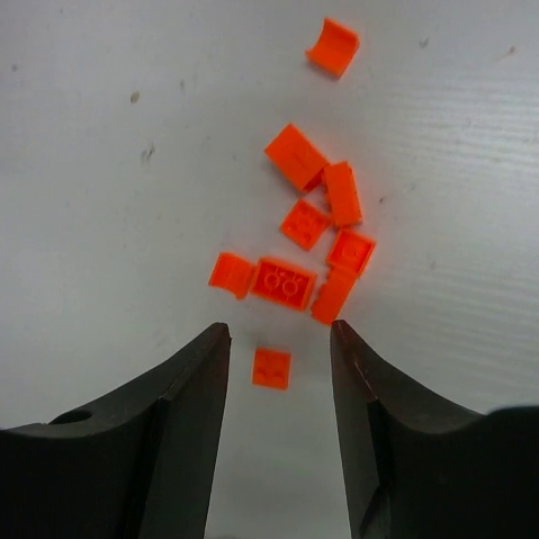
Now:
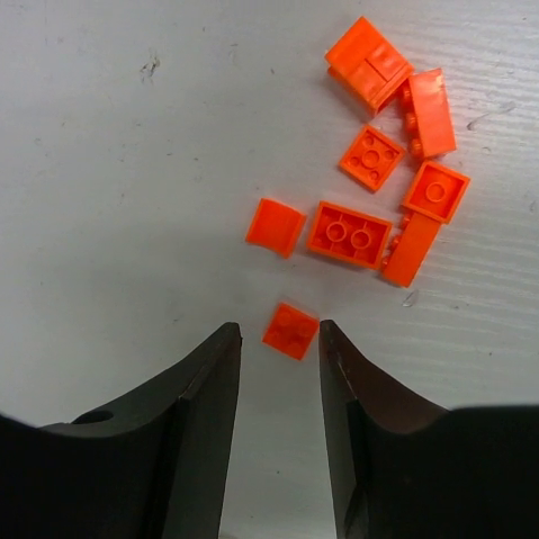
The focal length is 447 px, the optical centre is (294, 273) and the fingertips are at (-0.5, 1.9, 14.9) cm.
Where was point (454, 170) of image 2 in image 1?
[363, 236]
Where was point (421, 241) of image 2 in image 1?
[341, 289]
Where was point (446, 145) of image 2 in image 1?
[354, 218]
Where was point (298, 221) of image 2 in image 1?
[249, 270]
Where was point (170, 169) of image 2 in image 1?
[158, 228]
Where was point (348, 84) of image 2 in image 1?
[282, 170]
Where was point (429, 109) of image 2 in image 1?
[340, 191]
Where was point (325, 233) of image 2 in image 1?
[264, 282]
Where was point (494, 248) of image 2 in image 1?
[401, 297]
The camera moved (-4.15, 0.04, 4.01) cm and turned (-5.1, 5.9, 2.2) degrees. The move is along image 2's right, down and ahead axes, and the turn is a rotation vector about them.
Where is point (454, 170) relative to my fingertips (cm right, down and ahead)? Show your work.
In image 1: (363, 236)
Lens distortion: small
Corrected for the turn = (363, 236) rotated by (5.1, -5.9, -2.2) degrees = (315, 194)
Shift in x = 315 − 454 = -139 px
Pixels from centre = 315 − 294 = 21 px
Depth = (focal length × move right − pixels from centre × move ahead) / shift = (447 × (-4.15) − 21 × 4.01) / (-139) = (-1855.05 − 84.21) / (-139) = -1939.26 / (-139) = 14.0 cm
Right of the camera = (x − centre x) × depth / focal length = (454 − 294) × 14.0 / 447 = 5.0 cm
Down from the camera = (y − centre y) × depth / focal length = (170 − 273) × 14.0 / 447 = -3.2 cm
Offset = (right, down, depth) − fingertips = (5.0, -3.2, 14.0) − (-0.5, 1.9, 14.9) = (5.5, -5.1, -0.9) cm
If I closed now, would that point be between the fingertips? no
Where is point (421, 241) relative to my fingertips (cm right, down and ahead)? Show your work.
In image 1: (341, 289)
Lens distortion: small
Corrected for the turn = (341, 289) rotated by (5.1, -5.9, -2.2) degrees = (295, 248)
Shift in x = 295 − 421 = -126 px
Pixels from centre = 295 − 294 = 1 px
Depth = (focal length × move right − pixels from centre × move ahead) / shift = (447 × (-4.15) − 1 × 4.01) / (-126) = (-1855.05 − 4.01) / (-126) = -1859.06 / (-126) = 14.8 cm
Right of the camera = (x − centre x) × depth / focal length = (421 − 294) × 14.8 / 447 = 4.2 cm
Down from the camera = (y − centre y) × depth / focal length = (241 − 273) × 14.8 / 447 = -1.1 cm
Offset = (right, down, depth) − fingertips = (4.2, -1.1, 14.8) − (-0.5, 1.9, 14.9) = (4.7, -3.0, -0.1) cm
If I closed now, would that point be between the fingertips? no
